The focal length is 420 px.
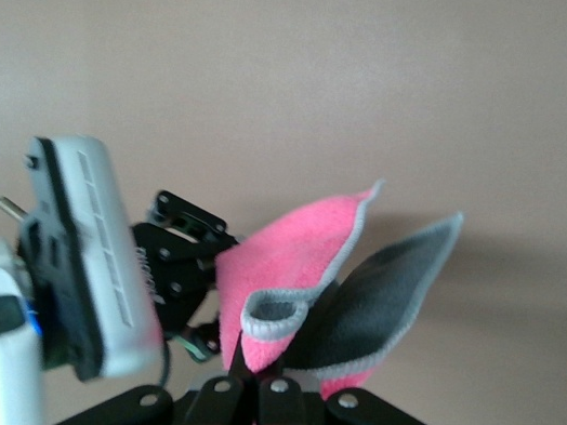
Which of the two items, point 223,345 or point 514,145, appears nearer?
point 223,345

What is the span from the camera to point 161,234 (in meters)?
0.278

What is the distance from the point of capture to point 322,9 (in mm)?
438

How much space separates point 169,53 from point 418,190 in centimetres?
33.1

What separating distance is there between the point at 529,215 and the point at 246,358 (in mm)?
381

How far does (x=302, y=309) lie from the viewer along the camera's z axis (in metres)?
0.147

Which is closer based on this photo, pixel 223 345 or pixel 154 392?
pixel 154 392

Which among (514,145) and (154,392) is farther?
(514,145)

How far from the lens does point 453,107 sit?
0.416 metres

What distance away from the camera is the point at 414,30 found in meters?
0.415

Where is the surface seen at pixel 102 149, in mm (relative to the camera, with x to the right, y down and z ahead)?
(-88, -31, 204)

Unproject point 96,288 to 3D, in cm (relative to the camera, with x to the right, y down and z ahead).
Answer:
(-8.1, 3.3, 18.2)

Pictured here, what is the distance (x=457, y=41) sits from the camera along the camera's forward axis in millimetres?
405

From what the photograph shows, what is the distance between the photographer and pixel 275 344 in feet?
0.449

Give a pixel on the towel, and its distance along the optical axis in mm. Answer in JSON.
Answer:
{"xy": [289, 254], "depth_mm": 192}

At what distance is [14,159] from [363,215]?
23.22 inches

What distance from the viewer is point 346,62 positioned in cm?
44.0

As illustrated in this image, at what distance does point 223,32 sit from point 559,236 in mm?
418
